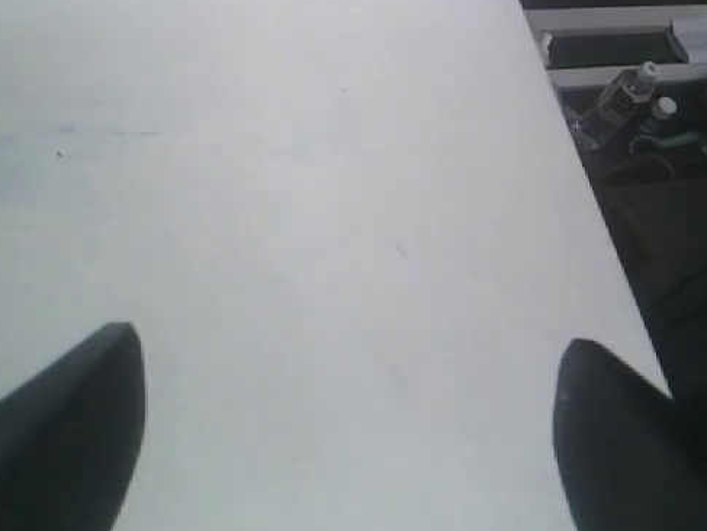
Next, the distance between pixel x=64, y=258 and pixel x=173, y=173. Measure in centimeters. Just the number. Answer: 6.6
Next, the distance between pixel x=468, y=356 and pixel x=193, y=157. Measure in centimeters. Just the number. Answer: 17.1
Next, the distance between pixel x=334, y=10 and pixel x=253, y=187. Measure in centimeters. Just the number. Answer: 13.1
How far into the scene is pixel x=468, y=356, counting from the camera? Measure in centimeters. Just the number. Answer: 34.7
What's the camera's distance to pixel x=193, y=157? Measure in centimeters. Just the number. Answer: 36.7
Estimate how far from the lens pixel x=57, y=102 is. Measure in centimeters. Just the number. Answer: 36.9
